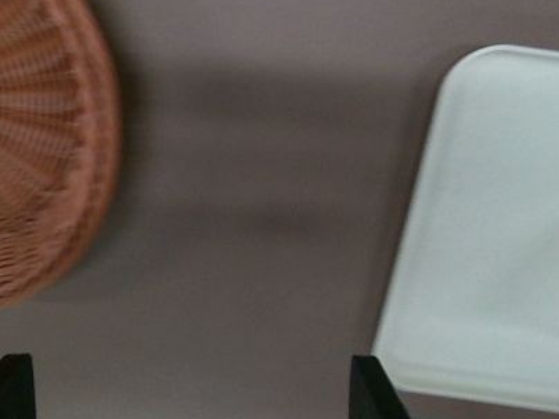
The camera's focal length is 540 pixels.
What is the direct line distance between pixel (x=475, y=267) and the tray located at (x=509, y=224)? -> 3.9 cm
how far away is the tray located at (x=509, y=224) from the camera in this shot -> 39.0 cm
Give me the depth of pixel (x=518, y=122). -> 36.1 cm
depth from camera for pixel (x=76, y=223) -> 32.9 cm
